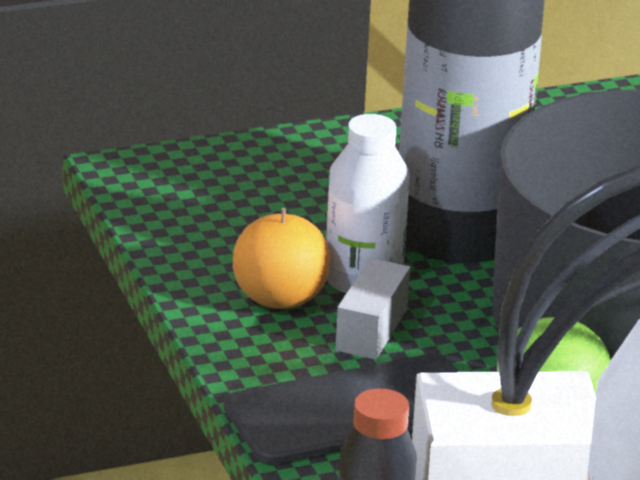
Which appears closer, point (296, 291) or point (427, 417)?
point (427, 417)

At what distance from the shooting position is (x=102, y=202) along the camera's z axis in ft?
6.672

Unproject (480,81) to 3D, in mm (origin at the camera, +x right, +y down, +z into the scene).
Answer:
(103, -102, 1915)

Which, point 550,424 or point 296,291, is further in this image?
point 296,291

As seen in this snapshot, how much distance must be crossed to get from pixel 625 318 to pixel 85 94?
130.4 cm

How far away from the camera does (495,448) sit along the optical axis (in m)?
1.679

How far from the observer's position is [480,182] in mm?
1954

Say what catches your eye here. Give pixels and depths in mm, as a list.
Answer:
- block (372, 308): 1872 mm

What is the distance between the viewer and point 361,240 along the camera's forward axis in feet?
6.309

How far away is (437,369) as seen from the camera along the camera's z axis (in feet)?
6.098

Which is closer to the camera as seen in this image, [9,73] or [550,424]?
[550,424]

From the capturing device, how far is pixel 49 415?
322.6 centimetres

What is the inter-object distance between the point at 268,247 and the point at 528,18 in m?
0.222

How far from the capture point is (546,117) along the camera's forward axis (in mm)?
1939

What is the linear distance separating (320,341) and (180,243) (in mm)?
148

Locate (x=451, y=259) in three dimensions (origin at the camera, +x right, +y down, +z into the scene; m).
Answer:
(0.088, 0.013, 1.984)

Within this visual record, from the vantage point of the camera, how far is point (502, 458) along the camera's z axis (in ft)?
5.522

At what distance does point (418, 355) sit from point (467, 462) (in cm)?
21.2
